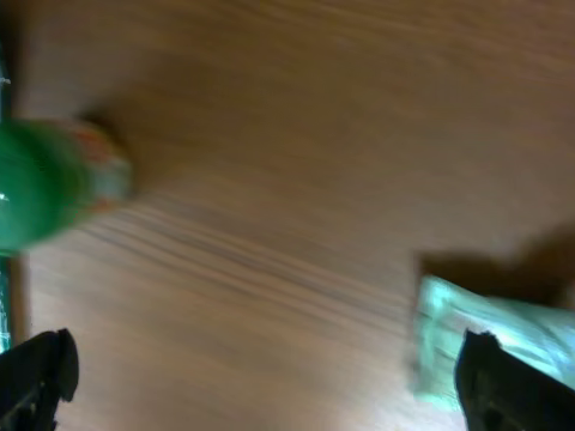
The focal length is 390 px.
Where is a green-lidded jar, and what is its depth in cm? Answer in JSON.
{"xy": [26, 175], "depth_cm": 18.2}
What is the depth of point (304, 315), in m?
0.262
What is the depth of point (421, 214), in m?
0.230
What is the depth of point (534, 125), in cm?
20.6
